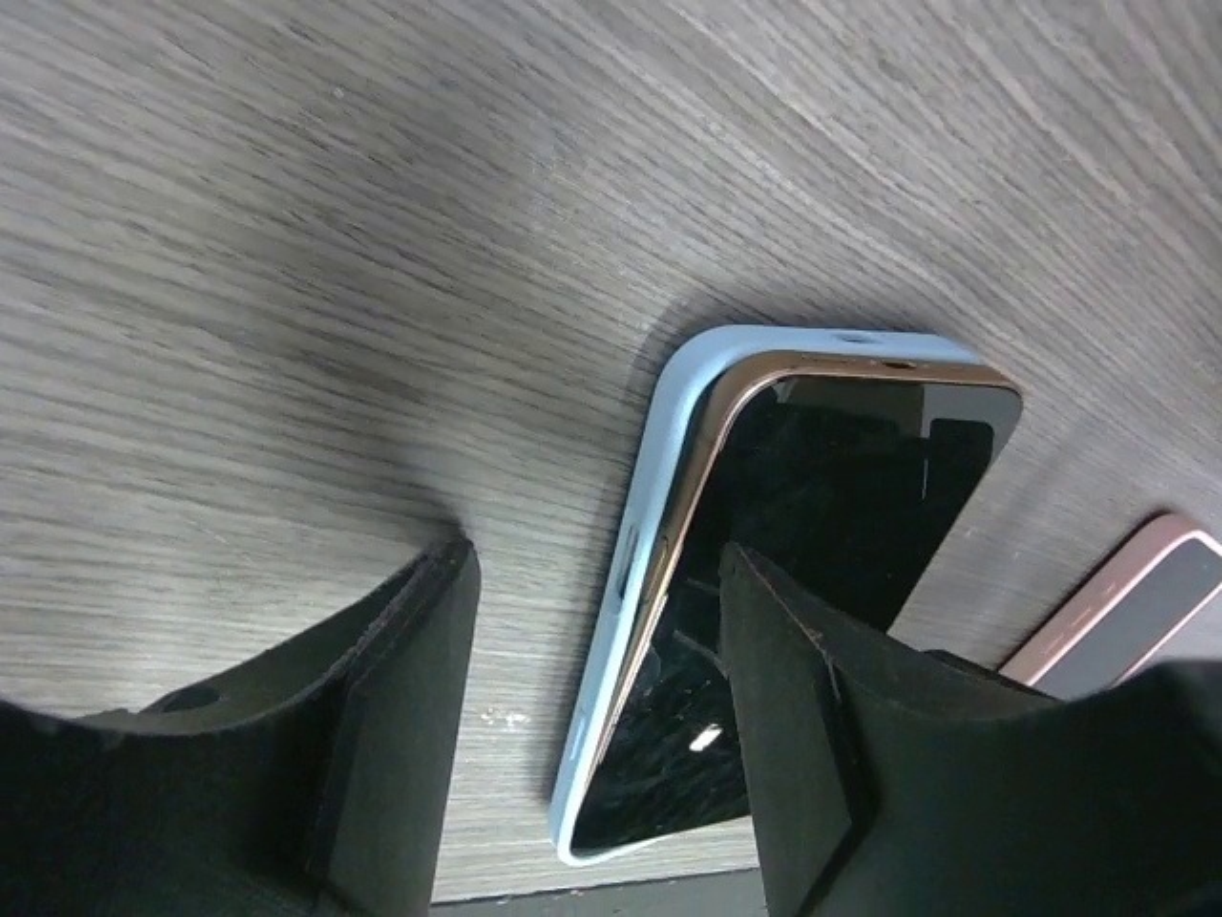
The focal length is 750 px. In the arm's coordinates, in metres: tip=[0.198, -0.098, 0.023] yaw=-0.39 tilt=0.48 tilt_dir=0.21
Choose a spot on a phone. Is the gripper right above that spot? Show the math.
Phone: pixel (1165, 574)
Going straight down, the gripper lands at: (573, 518)
Error right in the picture ≈ 0.227 m
Error up in the picture ≈ -0.088 m
Picture right, in the arm's axes = (cos(yaw), sin(yaw)) = (cos(-0.39), sin(-0.39)) = (0.925, -0.380)
Picture up, in the arm's axes = (-sin(yaw), cos(yaw)) = (0.380, 0.925)
Move = error right * picture right + error up * picture up = 0.227 * (0.925, -0.380) + (-0.088) * (0.380, 0.925) = (0.177, -0.168) m
Target = tip + move = (0.198, -0.098) + (0.177, -0.168) = (0.375, -0.266) m
Distance to move = sqrt(0.177^2 + (-0.168)^2) = 0.244 m
Lined up (within 0.02 m)? 0.244 >= 0.02, so no
